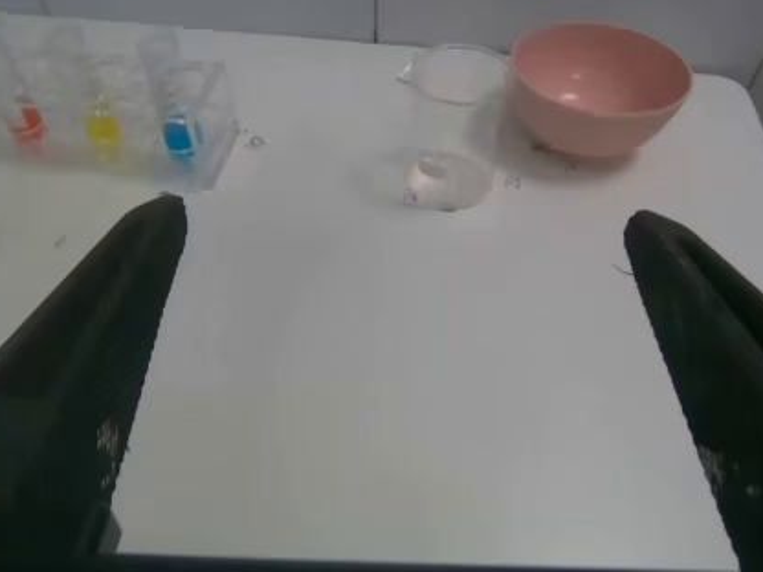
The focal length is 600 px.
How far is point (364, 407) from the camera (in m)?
0.37
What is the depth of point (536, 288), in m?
0.43
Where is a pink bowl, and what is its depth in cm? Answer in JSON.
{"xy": [602, 83], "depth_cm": 55.8}
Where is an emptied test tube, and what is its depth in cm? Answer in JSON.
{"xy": [19, 110], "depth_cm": 50.6}
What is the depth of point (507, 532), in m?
0.32
